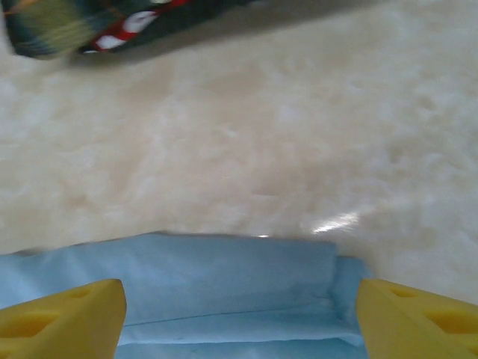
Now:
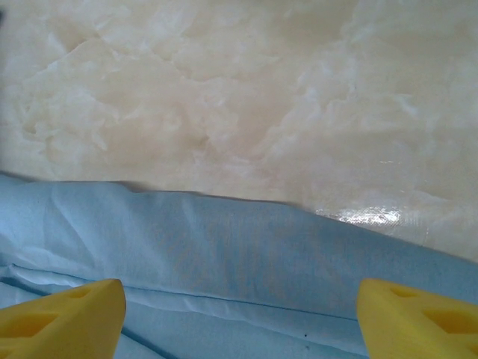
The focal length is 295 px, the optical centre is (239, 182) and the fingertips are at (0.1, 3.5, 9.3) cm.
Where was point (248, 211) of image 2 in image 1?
[118, 248]
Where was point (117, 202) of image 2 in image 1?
[11, 270]
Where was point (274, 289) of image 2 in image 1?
[148, 307]
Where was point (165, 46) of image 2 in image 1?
[38, 130]
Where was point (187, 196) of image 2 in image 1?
[71, 248]
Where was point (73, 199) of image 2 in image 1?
out of view
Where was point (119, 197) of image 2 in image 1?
[12, 265]
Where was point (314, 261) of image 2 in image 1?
[174, 274]
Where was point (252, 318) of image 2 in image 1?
[137, 337]
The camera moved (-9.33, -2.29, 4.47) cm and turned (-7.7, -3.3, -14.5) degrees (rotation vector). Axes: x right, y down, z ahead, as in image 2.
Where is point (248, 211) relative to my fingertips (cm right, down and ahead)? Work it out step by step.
Match in image 1: (118, 248)
Lens distortion: small
Without the rotation = (118, 248) rotated by (7.7, 3.3, 14.5) degrees = (132, 178)
Disparity in x = 132 - 248 = -116 px
Pixels from centre = 132 - 239 = -107 px
Depth = (focal length * move right - pixels from centre * move ahead) / disparity = (295 * (-9.33) - (-107) * 4.47) / (-116) = (-2752.35 - (-478.29)) / (-116) = -2274.06 / (-116) = 19.6 cm
Right of the camera = (x - centre x) * depth / focal length = (248 - 239) * 19.6 / 295 = 0.6 cm
Down from the camera = (y - centre y) * depth / focal length = (211 - 182) * 19.6 / 295 = 1.9 cm
From the fingertips = (right, down, depth) - fingertips = (0.6, 1.9, 19.6) - (0.1, 3.5, 9.3) = (0.5, -1.6, 10.3) cm
Would closing now pinch that exact spot? no
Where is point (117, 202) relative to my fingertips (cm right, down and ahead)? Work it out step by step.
Match in image 1: (11, 270)
Lens distortion: small
Without the rotation = (11, 270) rotated by (7.7, 3.3, 14.5) degrees = (32, 172)
Disparity in x = 32 - 117 = -85 px
Pixels from centre = 32 - 239 = -207 px
Depth = (focal length * move right - pixels from centre * move ahead) / disparity = (295 * (-9.33) - (-207) * 4.47) / (-85) = (-2752.35 - (-925.29)) / (-85) = -1827.06 / (-85) = 21.5 cm
Right of the camera = (x - centre x) * depth / focal length = (117 - 239) * 21.5 / 295 = -8.9 cm
Down from the camera = (y - centre y) * depth / focal length = (202 - 182) * 21.5 / 295 = 1.5 cm
From the fingertips = (right, down, depth) - fingertips = (-8.9, 1.5, 21.5) - (0.1, 3.5, 9.3) = (-9.0, -2.0, 12.2) cm
Would closing now pinch that exact spot? no
